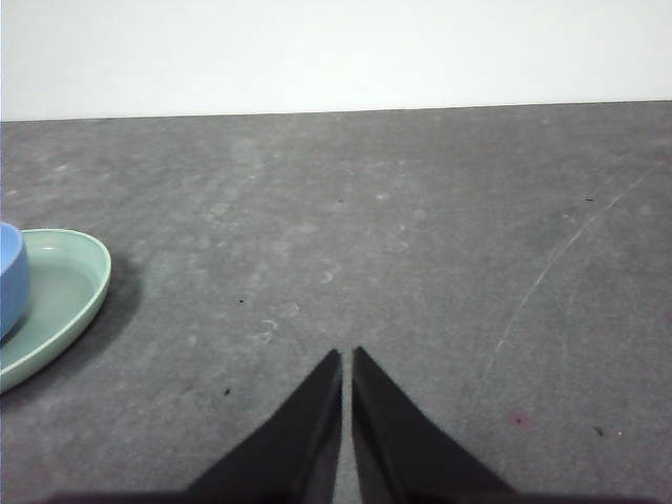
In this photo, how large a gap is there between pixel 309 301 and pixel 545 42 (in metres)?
0.51

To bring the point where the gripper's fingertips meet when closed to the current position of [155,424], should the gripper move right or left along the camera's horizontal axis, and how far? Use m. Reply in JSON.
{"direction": "left", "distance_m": 0.103}

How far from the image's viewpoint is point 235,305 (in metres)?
0.34

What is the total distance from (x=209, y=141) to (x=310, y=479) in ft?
2.04

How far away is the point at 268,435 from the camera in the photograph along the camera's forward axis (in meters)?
0.08

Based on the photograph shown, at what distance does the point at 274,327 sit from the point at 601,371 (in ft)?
0.65

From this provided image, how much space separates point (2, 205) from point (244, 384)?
415 mm

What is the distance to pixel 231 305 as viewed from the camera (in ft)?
1.11

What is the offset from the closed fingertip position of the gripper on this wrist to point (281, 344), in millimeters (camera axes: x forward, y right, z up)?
(178, -41, -30)

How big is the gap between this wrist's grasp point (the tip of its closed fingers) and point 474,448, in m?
0.14

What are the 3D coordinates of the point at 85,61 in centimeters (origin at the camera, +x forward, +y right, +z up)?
(72.1, -39.3, 28.7)

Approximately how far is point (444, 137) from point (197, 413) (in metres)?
0.45

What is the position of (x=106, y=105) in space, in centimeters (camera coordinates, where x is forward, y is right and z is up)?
(75.6, -37.8, 23.1)

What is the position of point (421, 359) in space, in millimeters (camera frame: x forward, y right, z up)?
(282, 46, -65)

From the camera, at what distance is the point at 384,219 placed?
16.86 inches

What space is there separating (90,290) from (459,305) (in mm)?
268

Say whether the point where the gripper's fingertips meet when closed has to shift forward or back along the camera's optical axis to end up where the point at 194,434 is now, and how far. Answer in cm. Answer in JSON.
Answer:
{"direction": "forward", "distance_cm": 12.7}

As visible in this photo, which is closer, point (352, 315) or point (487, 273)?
point (352, 315)

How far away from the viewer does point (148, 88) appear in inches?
28.80

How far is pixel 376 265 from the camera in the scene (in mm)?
369

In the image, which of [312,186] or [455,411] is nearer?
[455,411]

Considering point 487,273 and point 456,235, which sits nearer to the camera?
point 487,273

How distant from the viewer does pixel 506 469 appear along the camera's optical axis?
0.725 feet

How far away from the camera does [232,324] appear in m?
0.32

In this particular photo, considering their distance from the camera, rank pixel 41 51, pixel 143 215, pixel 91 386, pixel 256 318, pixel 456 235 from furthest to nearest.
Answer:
pixel 41 51
pixel 143 215
pixel 456 235
pixel 256 318
pixel 91 386

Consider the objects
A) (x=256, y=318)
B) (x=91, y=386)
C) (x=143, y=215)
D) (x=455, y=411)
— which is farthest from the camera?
(x=143, y=215)

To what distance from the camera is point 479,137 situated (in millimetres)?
579
